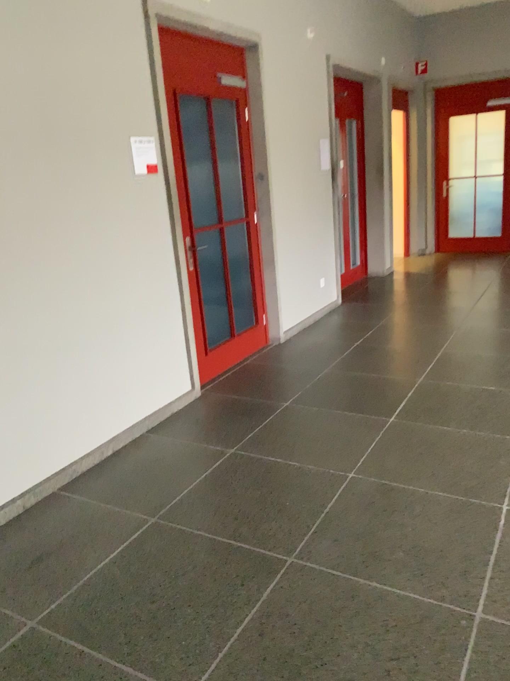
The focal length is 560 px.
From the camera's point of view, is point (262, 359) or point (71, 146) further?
point (262, 359)

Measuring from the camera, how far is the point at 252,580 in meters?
2.10

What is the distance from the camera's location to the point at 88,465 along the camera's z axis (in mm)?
3018

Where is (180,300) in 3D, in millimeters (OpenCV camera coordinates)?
(-485, -214, 3740)

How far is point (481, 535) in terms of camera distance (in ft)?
7.32

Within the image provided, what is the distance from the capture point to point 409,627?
182 cm

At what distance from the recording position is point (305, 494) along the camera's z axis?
2619 millimetres

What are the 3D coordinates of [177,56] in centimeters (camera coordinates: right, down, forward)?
(-49, -179, 365)

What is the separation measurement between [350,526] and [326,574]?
31cm

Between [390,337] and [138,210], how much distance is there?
2.43 meters

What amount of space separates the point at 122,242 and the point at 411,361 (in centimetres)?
225

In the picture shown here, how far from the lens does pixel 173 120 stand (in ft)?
11.8

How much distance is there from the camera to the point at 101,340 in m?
3.12

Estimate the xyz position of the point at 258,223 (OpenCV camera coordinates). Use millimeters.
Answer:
(32, -904, 4668)

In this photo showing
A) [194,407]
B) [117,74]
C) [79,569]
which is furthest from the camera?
[194,407]

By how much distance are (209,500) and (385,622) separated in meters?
1.02

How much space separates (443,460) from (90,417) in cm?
187

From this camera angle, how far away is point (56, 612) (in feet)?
6.62

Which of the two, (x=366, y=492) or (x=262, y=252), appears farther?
(x=262, y=252)

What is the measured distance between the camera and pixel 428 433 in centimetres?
310

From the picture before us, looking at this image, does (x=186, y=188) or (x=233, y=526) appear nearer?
(x=233, y=526)

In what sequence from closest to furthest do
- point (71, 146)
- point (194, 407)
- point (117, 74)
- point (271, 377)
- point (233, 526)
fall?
point (233, 526)
point (71, 146)
point (117, 74)
point (194, 407)
point (271, 377)

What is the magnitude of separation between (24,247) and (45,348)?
0.50 metres
